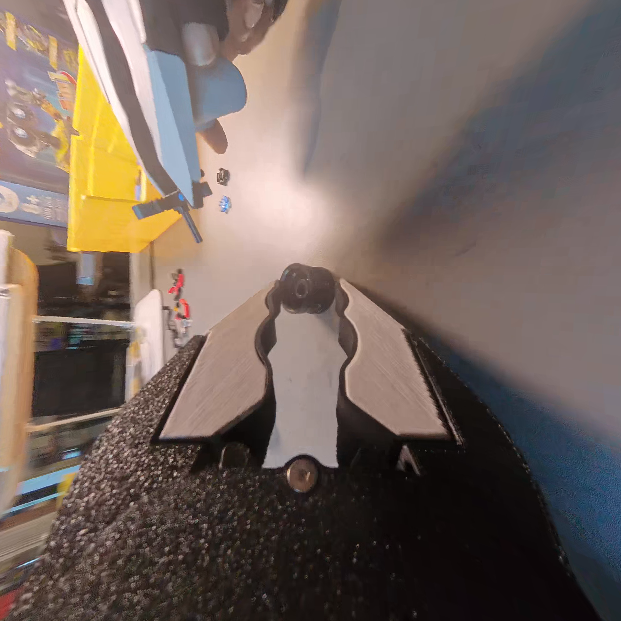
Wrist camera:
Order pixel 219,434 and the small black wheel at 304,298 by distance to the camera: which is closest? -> Pixel 219,434.
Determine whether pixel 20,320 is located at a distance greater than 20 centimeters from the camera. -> Yes.
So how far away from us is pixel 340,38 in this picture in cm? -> 15.7 centimeters.
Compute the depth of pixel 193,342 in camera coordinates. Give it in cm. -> 9.2 centimeters.
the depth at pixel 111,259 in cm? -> 192.2 centimeters.
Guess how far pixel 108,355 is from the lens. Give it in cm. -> 191.1 centimeters.
